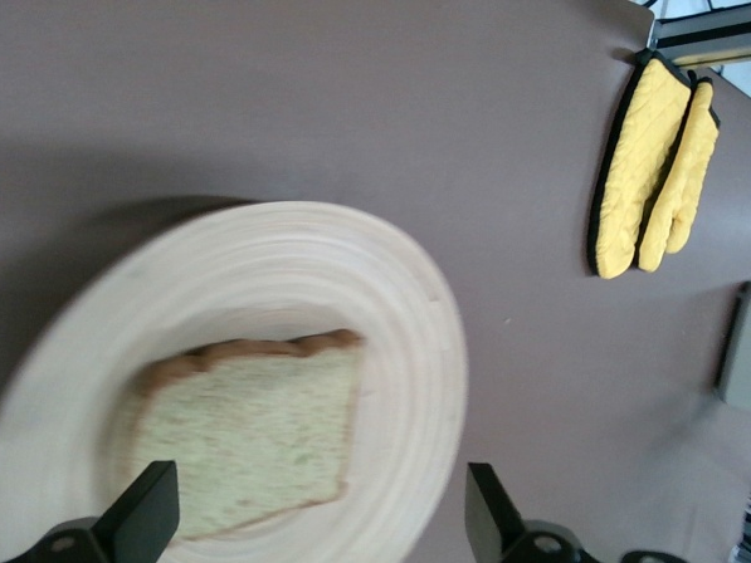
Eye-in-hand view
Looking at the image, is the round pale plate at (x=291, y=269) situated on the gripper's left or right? left
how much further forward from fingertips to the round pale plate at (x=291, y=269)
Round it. 12 centimetres
